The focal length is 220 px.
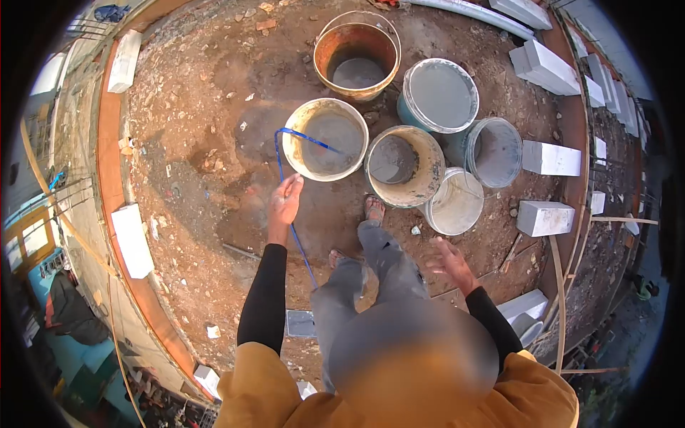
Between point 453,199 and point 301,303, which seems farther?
point 301,303

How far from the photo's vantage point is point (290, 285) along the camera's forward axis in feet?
4.311

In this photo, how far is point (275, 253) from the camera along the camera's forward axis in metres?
0.430

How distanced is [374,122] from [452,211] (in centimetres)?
59.9

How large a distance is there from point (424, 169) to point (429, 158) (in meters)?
0.076

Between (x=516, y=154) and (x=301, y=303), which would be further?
(x=301, y=303)

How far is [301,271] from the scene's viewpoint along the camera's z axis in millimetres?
1262

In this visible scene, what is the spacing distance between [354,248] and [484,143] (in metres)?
0.914

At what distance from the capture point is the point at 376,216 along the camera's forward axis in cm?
111.3

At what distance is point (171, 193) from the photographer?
1.102 metres

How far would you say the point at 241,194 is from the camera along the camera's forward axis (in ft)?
3.713

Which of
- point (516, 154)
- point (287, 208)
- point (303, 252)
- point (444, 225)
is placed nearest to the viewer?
point (287, 208)

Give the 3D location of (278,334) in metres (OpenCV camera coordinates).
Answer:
(-0.118, 0.207, 0.372)

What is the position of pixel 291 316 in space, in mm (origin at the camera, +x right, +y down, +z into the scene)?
(-325, 597, 1339)

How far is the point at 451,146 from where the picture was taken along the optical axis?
2.949ft

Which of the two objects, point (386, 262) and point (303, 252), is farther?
point (303, 252)

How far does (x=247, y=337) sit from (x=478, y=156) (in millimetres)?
1237

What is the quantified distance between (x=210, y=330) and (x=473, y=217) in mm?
1942

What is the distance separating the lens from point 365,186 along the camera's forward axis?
3.633ft

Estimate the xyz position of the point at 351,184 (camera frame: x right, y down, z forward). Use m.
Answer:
(0.058, -0.214, 1.115)

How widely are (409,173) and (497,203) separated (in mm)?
619

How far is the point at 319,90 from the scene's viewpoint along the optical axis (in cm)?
93.4

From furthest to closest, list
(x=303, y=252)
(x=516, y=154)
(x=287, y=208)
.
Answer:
(x=303, y=252) → (x=516, y=154) → (x=287, y=208)
